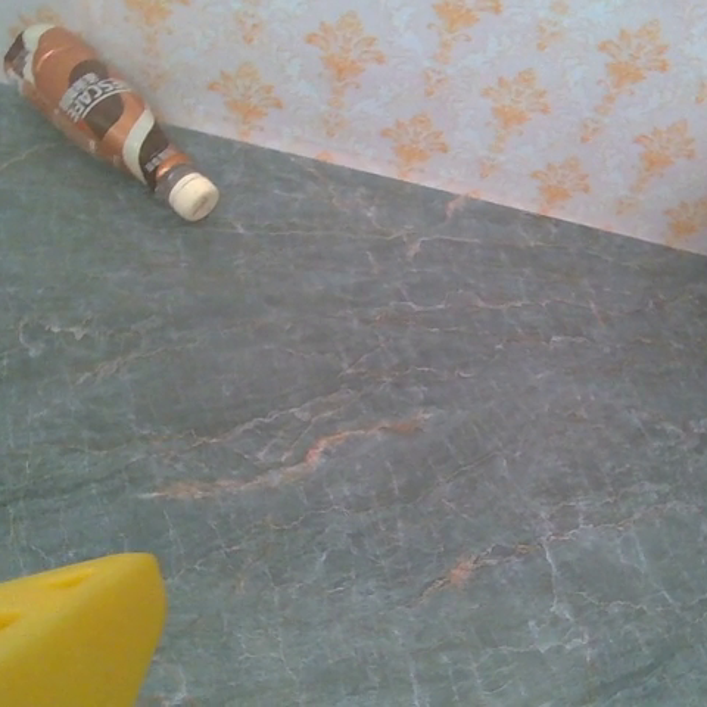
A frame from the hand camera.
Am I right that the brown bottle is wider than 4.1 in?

No

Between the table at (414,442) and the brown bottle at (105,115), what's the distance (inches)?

12.1

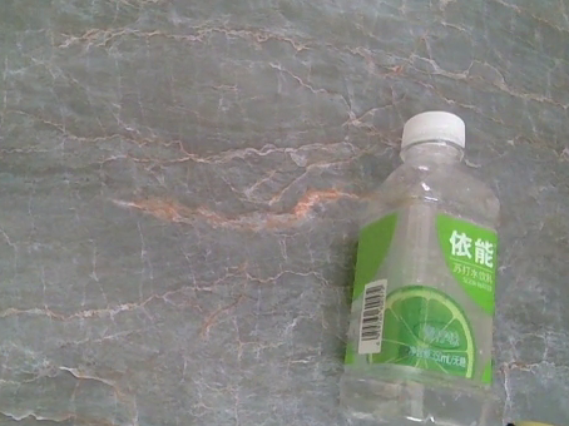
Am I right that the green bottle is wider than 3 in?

No

